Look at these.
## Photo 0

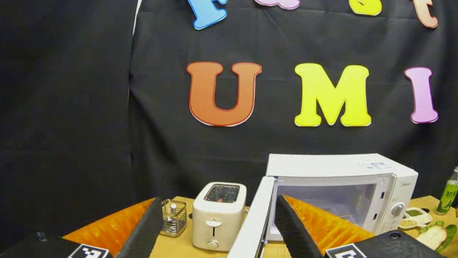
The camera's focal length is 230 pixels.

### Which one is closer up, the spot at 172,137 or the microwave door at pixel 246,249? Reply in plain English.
The microwave door at pixel 246,249 is nearer.

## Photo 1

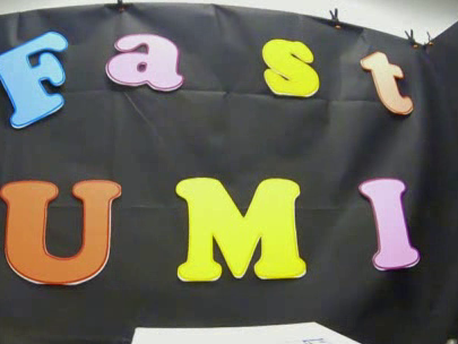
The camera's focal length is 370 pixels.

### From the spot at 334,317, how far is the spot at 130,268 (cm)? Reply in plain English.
It comes to 55.7 cm.

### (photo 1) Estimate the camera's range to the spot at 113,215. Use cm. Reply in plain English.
84.5 cm from the camera.

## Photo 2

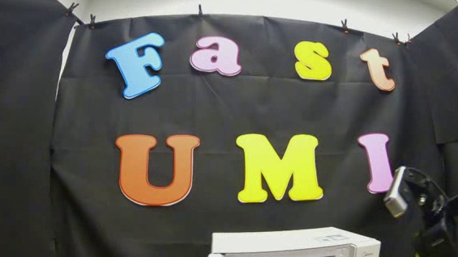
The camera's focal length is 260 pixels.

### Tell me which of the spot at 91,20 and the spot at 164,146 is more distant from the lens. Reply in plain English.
I think the spot at 91,20.

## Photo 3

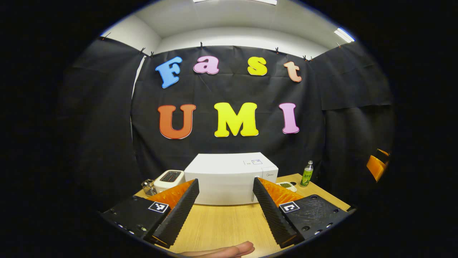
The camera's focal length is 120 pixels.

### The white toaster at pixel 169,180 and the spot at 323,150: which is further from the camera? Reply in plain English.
Probably the spot at 323,150.

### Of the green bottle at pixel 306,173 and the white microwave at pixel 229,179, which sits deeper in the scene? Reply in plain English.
My answer is the green bottle.

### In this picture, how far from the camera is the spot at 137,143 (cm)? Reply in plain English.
It's about 72.5 cm away.

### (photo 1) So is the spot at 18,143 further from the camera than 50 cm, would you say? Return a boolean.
true

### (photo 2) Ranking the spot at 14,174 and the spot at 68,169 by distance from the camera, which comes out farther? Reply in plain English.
The spot at 68,169 sits farther back.

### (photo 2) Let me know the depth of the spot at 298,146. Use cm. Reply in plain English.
99.6 cm from the camera.

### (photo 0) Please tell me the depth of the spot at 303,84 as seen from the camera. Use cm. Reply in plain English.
86.2 cm or so.

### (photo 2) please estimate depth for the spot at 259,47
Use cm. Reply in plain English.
I'd estimate 115.3 cm.

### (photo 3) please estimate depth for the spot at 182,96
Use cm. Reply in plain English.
Around 81.7 cm.

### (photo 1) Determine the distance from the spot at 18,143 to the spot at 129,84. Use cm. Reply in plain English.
It comes to 36.6 cm.

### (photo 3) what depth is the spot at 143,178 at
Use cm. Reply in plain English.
The depth is 72.3 cm.

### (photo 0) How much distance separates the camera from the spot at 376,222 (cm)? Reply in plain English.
45.9 cm.

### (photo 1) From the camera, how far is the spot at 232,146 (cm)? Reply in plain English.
It's about 99.1 cm away.

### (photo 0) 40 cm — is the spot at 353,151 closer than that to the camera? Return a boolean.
false

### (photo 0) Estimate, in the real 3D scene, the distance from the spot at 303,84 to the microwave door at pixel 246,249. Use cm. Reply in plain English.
roughly 78.0 cm

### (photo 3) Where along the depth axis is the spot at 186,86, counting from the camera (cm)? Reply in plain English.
Roughly 81.9 cm from the viewpoint.

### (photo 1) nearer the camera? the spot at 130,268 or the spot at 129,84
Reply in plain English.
The closer one is the spot at 130,268.

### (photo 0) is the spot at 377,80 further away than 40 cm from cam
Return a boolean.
true

